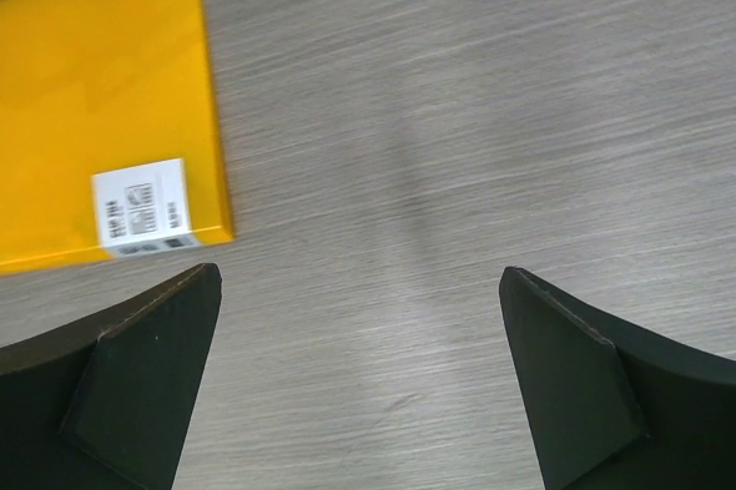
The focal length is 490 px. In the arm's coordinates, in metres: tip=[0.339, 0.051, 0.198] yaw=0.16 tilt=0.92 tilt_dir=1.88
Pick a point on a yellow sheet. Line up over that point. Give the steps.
Yellow sheet: pixel (77, 90)
Spot straight below the gripper: (415, 249)
Gap right in the picture ≈ -0.248 m
Gap up in the picture ≈ 0.115 m
Picture right, in the arm's axes = (cos(yaw), sin(yaw)) = (cos(0.16), sin(0.16)) = (0.987, 0.159)
Picture up, in the arm's axes = (-sin(yaw), cos(yaw)) = (-0.159, 0.987)
Move = gap right × picture right + gap up × picture up = -0.248 × (0.987, 0.159) + 0.115 × (-0.159, 0.987) = (-0.263, 0.074) m
Goal = tip + move = (0.339, 0.051) + (-0.263, 0.074) = (0.076, 0.125) m
Length of the move = √((-0.263)² + 0.074²) = 0.273 m
Lined up to begin with (within 0.02 m)? 0.273 ≥ 0.02, so no
